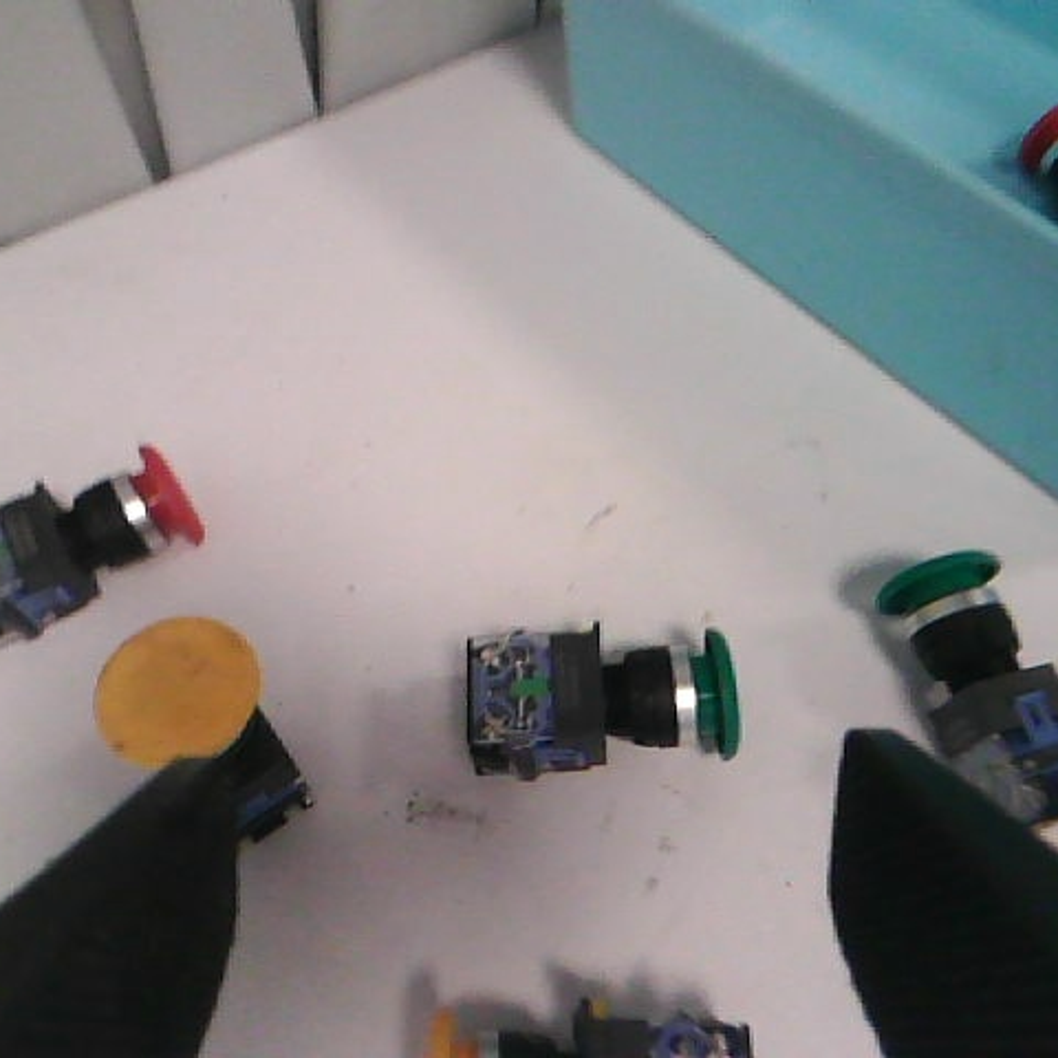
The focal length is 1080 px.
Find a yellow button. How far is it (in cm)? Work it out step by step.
Position in the image: (179, 688)
Edge pixels: (96, 707), (258, 673)
Size in the image = √((258 − 96)² + (707 − 673)²) = 166 px
Physical size ≈ 3.4 cm
Distance = focal length × physical size ÷ size in the image = 1080 × 3.4 ÷ 166 = 22.1 cm
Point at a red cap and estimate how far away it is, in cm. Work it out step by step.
Position in the image: (175, 516)
Edge pixels: (138, 453), (188, 539)
Size in the image = √((188 − 138)² + (539 − 453)²) = 99 px
Physical size ≈ 2.9 cm
Distance = focal length × physical size ÷ size in the image = 1080 × 2.9 ÷ 99 = 31.6 cm
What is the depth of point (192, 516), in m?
0.32
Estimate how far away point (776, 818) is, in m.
0.29
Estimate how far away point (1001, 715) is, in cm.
27.7
